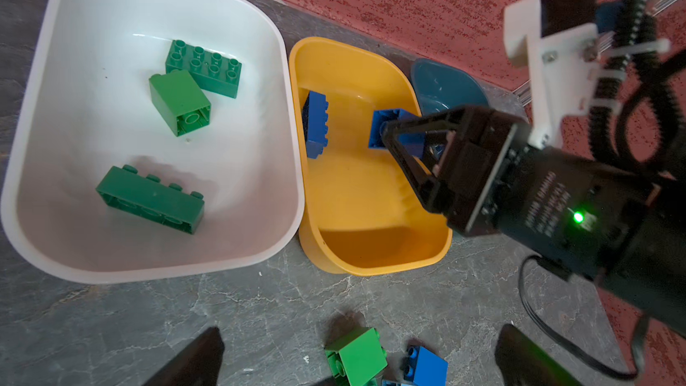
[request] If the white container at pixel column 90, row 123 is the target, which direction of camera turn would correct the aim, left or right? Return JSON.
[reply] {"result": "left"}
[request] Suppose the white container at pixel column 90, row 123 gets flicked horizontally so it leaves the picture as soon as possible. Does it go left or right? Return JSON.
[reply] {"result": "left"}
